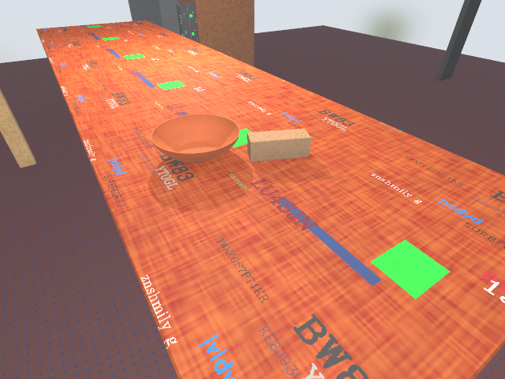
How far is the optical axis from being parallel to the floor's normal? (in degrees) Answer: 53
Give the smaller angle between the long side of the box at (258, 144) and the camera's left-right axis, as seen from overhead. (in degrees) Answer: 10
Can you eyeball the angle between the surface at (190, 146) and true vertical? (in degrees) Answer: 89
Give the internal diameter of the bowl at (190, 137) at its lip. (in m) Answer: 0.13
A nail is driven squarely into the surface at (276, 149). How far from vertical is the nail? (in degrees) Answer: 90
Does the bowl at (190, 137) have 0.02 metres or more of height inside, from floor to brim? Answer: Yes
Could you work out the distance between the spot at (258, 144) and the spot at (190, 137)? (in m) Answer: 0.13
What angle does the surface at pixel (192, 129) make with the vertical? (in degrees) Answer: 46
